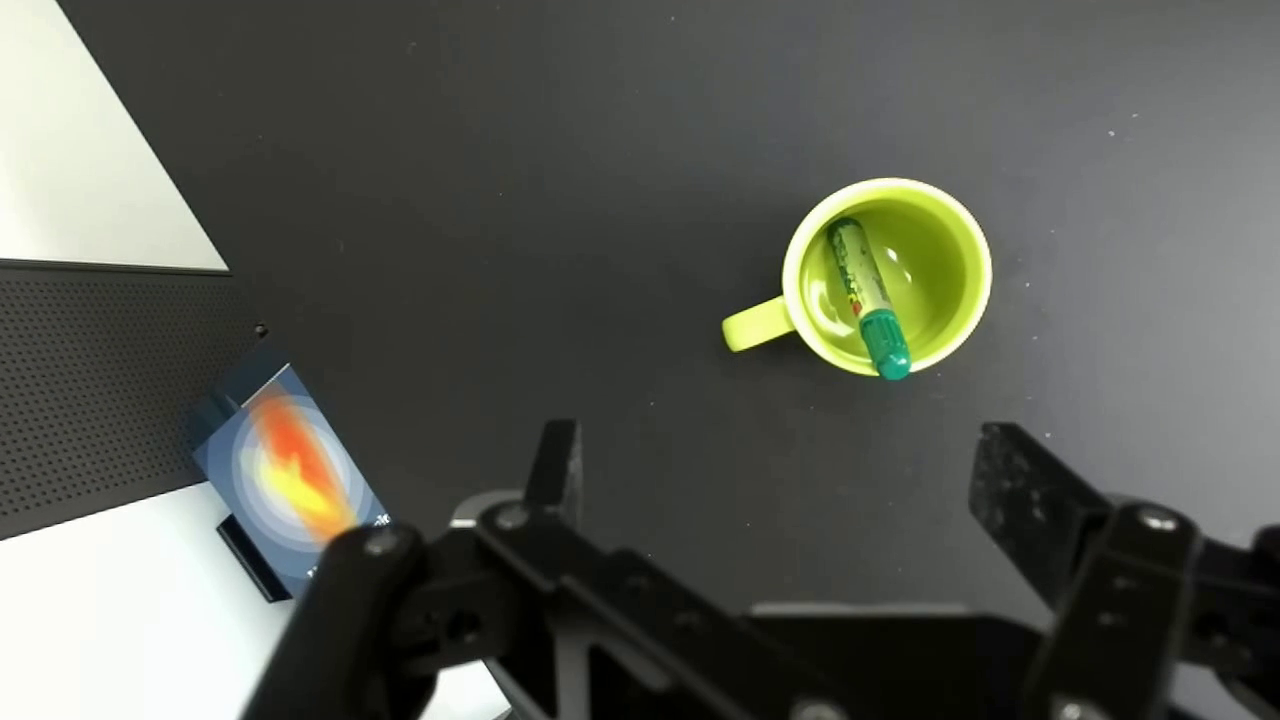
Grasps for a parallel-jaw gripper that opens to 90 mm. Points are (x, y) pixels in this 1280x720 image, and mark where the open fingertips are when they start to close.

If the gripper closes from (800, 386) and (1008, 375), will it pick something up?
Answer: No

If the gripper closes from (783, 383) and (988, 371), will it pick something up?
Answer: No

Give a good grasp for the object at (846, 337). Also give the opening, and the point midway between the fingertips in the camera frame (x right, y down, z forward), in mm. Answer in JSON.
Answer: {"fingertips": [[891, 385], [958, 195]], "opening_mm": 90, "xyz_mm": [128, -32, 335]}

